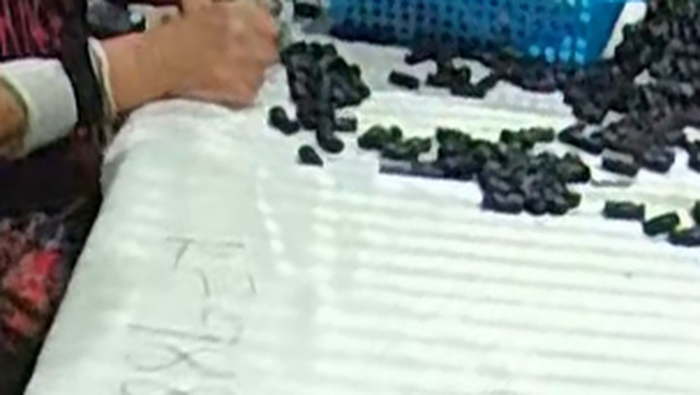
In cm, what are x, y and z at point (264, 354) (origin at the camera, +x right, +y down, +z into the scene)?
(-4.7, 8.5, 70.9)

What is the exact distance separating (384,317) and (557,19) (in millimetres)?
497

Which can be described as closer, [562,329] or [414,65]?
[562,329]

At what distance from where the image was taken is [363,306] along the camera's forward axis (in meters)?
0.757

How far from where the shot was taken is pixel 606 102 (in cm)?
108.7

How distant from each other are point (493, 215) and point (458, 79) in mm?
261

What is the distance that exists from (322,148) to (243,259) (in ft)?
0.669

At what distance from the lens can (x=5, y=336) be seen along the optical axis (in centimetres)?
104.1

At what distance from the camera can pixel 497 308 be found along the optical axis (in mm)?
769

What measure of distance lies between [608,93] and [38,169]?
1.566ft

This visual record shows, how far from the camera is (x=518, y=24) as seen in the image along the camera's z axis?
3.809 feet

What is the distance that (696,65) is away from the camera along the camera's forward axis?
3.813 feet

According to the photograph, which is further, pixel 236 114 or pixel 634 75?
pixel 634 75

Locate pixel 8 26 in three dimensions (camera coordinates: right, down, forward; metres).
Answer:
(-0.280, -0.140, 1.053)

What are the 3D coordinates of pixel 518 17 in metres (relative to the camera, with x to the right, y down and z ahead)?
(0.150, -0.161, 1.161)

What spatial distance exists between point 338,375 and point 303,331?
0.043 meters

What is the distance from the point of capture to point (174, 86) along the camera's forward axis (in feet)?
3.476

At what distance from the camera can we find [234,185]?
33.83 inches

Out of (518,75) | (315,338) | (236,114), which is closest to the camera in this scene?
(315,338)

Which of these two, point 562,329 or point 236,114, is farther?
point 236,114

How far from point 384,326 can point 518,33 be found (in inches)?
19.47

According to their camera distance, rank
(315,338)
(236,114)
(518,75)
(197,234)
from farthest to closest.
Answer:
1. (518,75)
2. (236,114)
3. (197,234)
4. (315,338)

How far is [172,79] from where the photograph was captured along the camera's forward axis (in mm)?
1051
